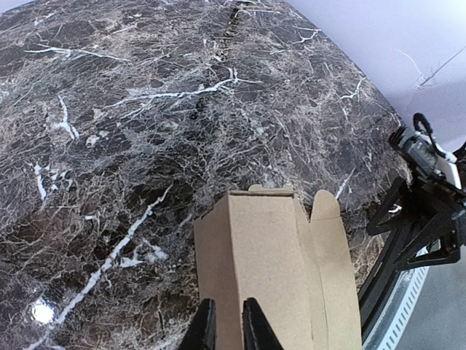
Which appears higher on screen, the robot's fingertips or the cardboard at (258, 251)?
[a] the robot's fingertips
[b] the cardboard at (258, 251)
b
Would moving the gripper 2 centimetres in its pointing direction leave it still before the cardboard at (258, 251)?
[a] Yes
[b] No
a
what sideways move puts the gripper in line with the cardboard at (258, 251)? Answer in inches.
0.6 inches to the right.
